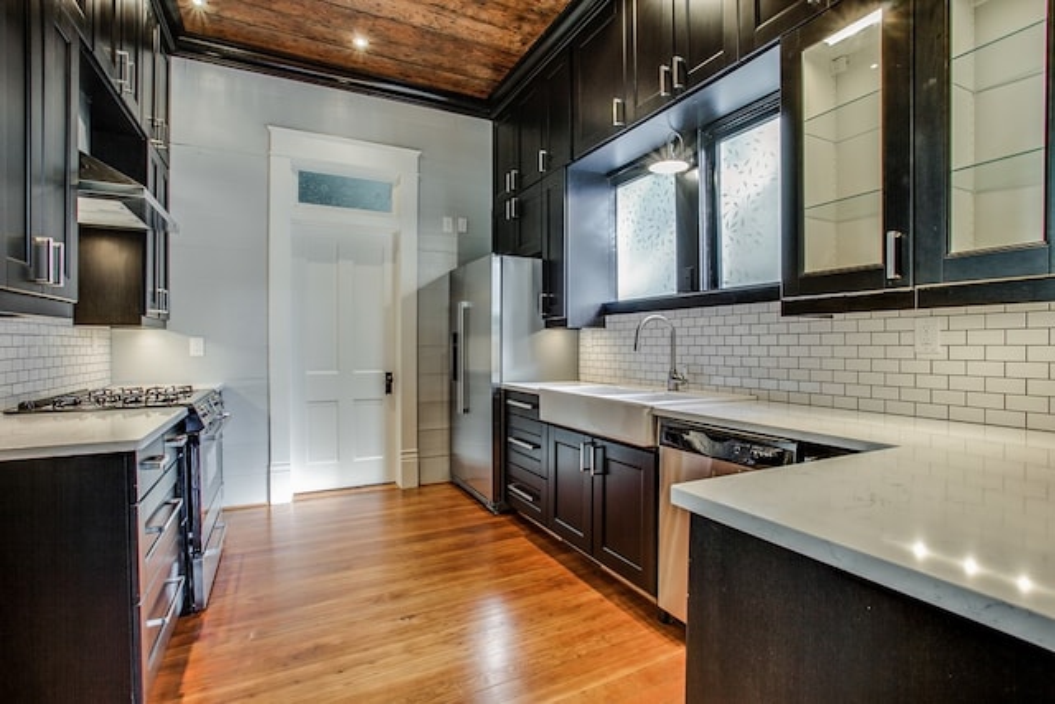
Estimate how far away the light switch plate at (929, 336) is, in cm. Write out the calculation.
Opposite edges: (927, 317), (927, 355)
Physical size ≈ 13.6 cm
Apparent size = 355 - 317 = 38 px
Focal length ≈ 540 px
Depth = focal length · physical size / apparent size = 540 · 13.6 / 38 = 193.3 cm
